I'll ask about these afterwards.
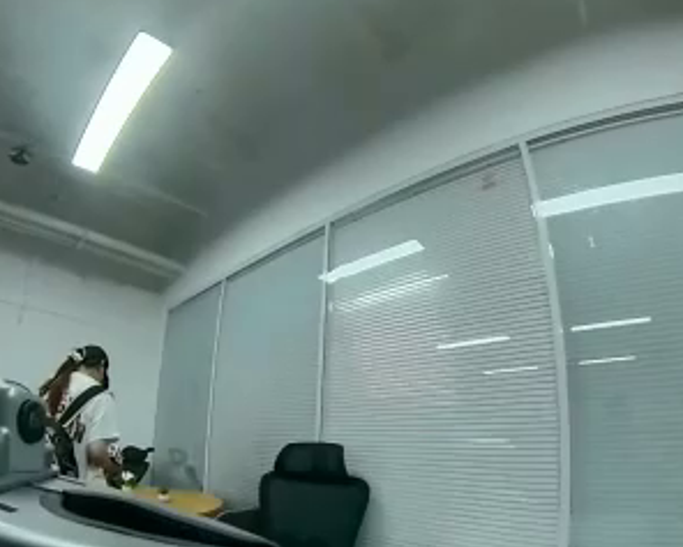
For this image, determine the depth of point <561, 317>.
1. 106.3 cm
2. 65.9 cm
1.
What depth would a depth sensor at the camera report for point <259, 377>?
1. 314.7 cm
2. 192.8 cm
2.
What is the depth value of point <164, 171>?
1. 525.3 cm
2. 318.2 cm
2.
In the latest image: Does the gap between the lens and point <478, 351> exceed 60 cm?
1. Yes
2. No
1.
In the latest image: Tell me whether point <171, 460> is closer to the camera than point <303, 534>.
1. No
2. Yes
1.
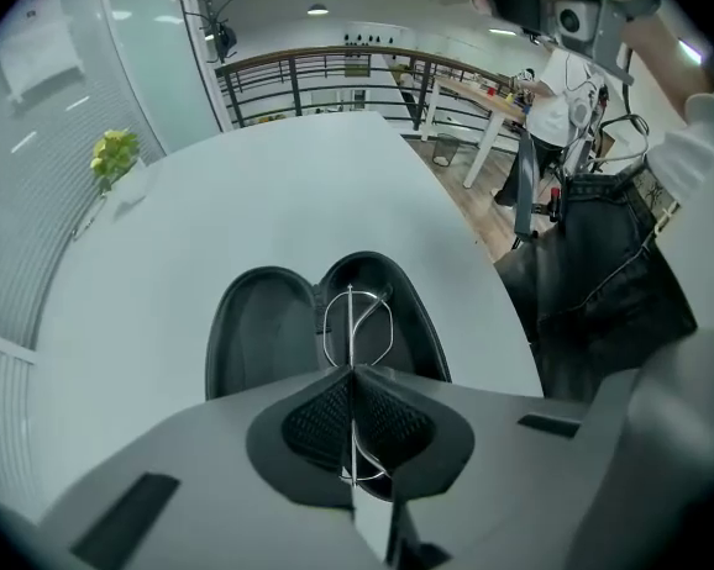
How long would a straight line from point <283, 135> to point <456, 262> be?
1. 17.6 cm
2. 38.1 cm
2.
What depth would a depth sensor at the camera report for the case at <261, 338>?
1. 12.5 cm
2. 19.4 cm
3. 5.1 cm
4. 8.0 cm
1.
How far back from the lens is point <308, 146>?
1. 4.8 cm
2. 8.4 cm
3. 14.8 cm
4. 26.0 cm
4.
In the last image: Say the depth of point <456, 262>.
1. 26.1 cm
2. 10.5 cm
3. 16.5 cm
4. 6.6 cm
3.
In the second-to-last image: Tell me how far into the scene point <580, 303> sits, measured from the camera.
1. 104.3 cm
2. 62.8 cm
1.
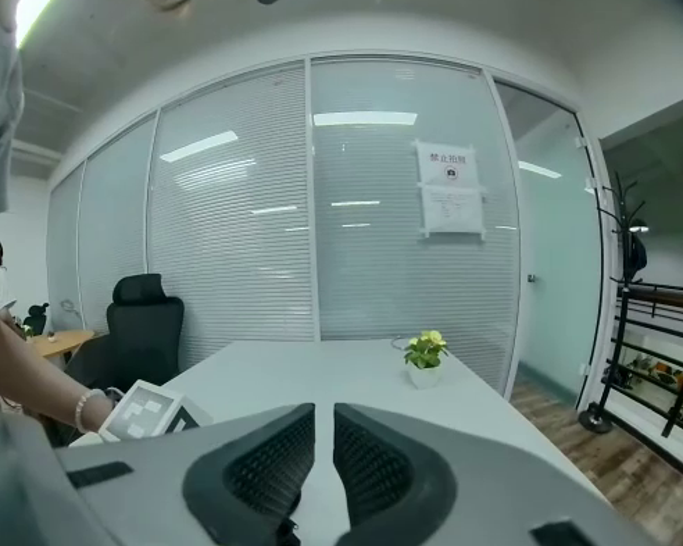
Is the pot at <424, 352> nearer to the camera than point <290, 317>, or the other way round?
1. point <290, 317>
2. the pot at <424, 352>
2.
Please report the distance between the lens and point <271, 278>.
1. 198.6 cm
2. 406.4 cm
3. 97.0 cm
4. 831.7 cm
3.
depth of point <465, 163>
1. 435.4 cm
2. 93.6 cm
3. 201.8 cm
2.
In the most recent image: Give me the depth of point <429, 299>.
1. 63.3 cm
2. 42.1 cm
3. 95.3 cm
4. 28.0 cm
3.
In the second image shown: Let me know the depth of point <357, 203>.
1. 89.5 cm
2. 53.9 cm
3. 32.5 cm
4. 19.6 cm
4.
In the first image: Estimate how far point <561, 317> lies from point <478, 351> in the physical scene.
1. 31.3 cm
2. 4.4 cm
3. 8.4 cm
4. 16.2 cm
1.
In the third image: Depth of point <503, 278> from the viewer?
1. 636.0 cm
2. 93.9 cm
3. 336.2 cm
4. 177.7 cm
2.
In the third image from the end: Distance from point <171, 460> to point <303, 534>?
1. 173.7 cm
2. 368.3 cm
1.
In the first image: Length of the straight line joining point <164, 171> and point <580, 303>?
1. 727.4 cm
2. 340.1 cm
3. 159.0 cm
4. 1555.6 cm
2.
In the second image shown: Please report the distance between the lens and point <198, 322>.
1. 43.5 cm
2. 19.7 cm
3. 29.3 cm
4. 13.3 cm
4.
